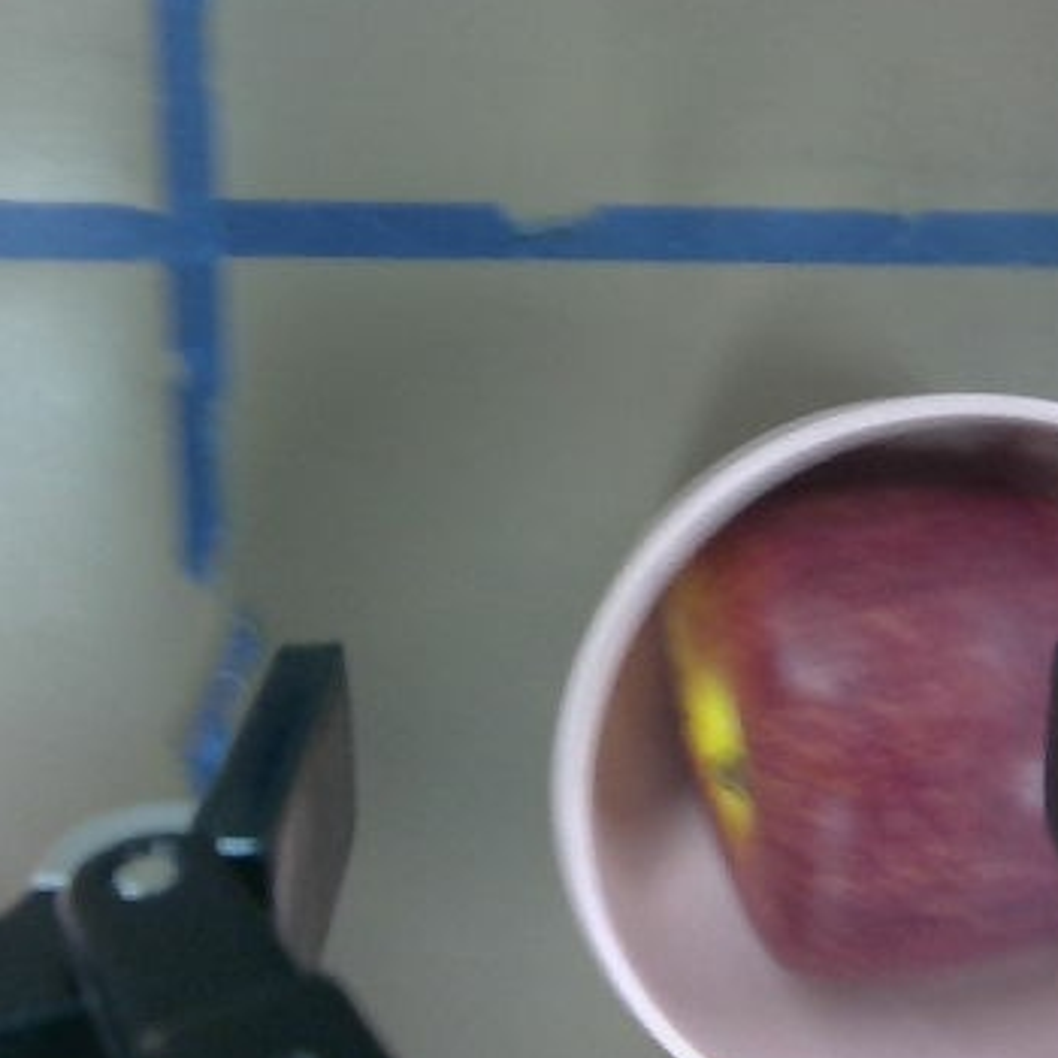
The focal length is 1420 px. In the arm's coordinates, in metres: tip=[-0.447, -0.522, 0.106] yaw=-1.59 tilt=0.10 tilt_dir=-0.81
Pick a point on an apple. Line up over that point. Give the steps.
Apple: at (920, 717)
Where the gripper would land: (644, 545)
Gap right in the picture ≈ 0.036 m
Gap up in the picture ≈ -0.018 m
Picture right, in the arm's axes = (cos(yaw), sin(yaw)) = (cos(-1.59), sin(-1.59)) = (-0.019, -1.000)
Picture up, in the arm's axes = (-sin(yaw), cos(yaw)) = (1.000, -0.019)
Move = gap right × picture right + gap up × picture up = 0.036 × (-0.019, -1.000) + (-0.018) × (1.000, -0.019) = (-0.019, -0.036) m
Goal = tip + move = (-0.447, -0.522) + (-0.019, -0.036) = (-0.466, -0.558) m
Distance to move = √((-0.019)² + (-0.036)²) = 0.041 m
Already lined up (within 0.02 m)? 0.041 ≥ 0.02, so no
